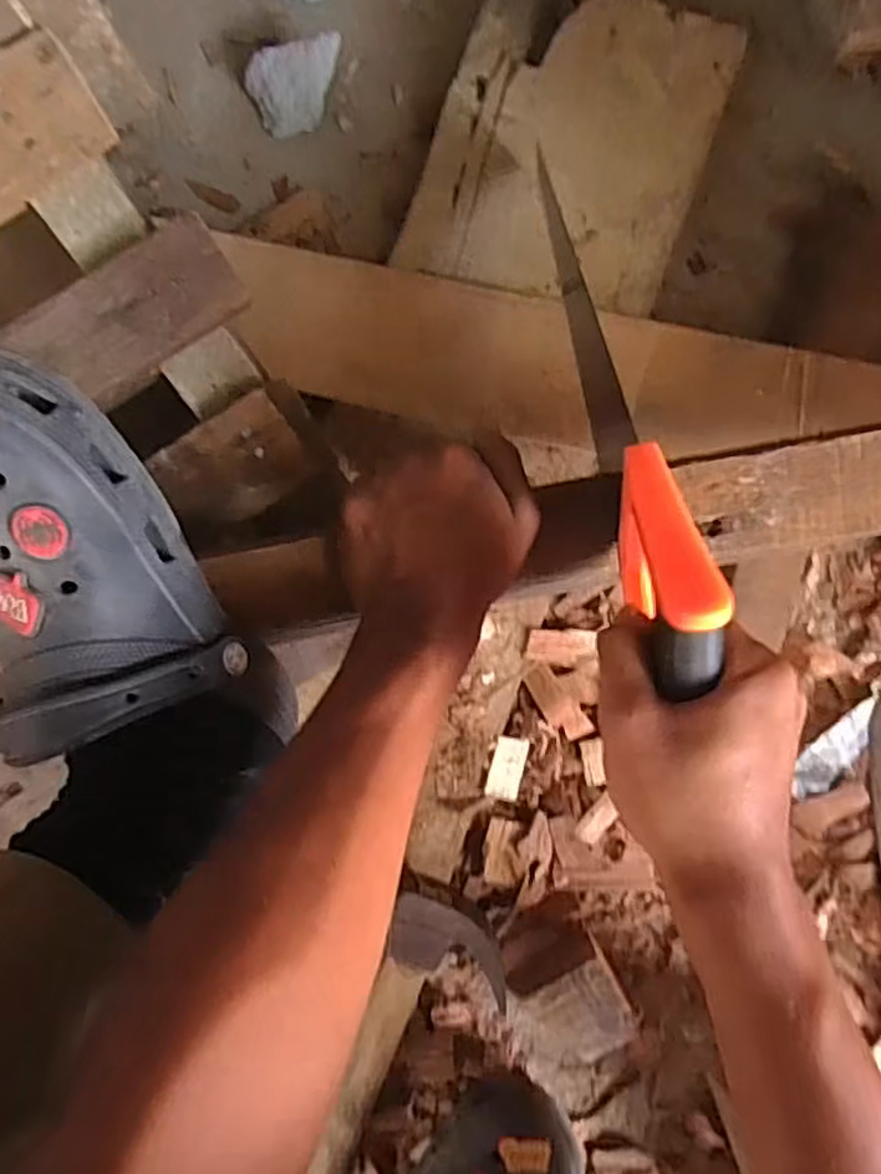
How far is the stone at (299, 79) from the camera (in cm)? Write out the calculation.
Edge pixels: (293, 40), (292, 137)
True size ≈ 7.3 cm
Size in the image = √((293 − 292)² + (137 − 40)²) = 97 px
Focal length ≈ 770 px
Depth = focal length × true size ÷ size in the image = 770 × 7.3 ÷ 97 = 57.9 cm
